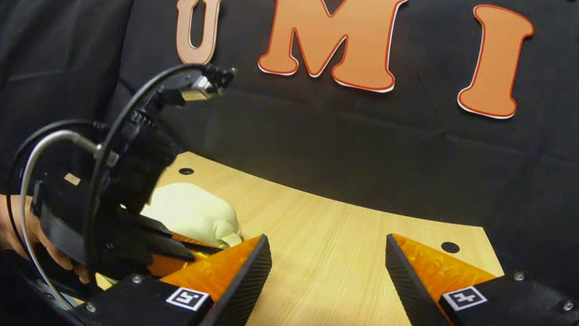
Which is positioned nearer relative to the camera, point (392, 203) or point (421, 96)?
point (421, 96)

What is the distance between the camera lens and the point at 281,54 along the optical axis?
0.59 m

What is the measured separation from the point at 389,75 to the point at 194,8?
0.70m

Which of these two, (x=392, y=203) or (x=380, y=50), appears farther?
(x=392, y=203)

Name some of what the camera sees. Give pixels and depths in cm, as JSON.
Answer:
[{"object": "table", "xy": [339, 261], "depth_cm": 47.7}]

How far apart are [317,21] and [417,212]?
2.073 feet

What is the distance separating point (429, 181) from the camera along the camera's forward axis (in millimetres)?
552

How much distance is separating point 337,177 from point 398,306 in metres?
0.41

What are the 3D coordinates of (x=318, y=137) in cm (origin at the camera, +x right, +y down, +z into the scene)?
(7.6, -7.6, 63.9)

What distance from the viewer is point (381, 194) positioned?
0.63m

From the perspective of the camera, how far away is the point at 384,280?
41.7 cm

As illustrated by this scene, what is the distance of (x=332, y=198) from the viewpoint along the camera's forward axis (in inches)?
27.85

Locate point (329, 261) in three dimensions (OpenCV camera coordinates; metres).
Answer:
(0.074, 0.236, 0.475)

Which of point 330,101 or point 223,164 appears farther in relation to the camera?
point 223,164

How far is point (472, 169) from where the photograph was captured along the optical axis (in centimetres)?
48.6

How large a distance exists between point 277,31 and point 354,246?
633 millimetres

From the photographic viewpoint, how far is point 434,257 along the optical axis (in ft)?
0.35

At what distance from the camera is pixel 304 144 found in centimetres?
66.7
